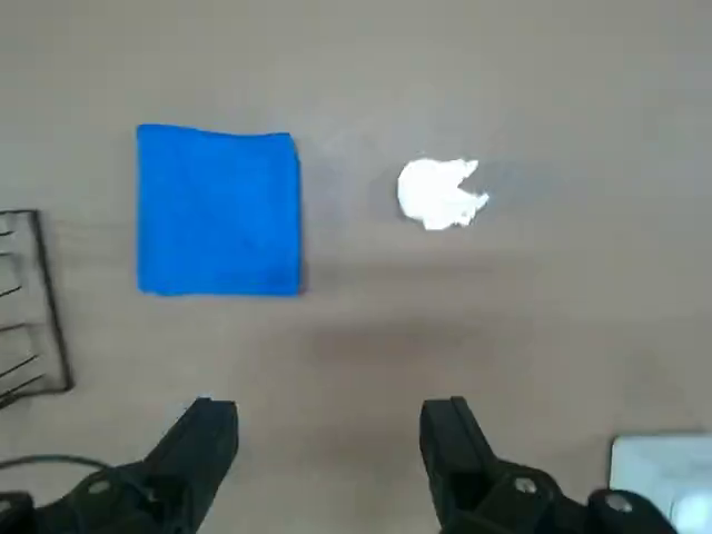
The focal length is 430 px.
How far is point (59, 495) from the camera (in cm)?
56.5
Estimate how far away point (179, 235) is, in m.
0.480
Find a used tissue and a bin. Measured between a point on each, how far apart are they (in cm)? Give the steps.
Used tissue: pixel (442, 195), depth ≈ 49.5 cm
Bin: pixel (664, 473), depth ≈ 47.9 cm
Gap in the image plane ≈ 40.0 cm
Depth gap = 49.5 - 47.9 = 1.6 cm
Total distance = √(gap in the image plane² + depth gap²) = √(40.0² + 1.6²) = 40.0 cm
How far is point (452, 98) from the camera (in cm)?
48.8
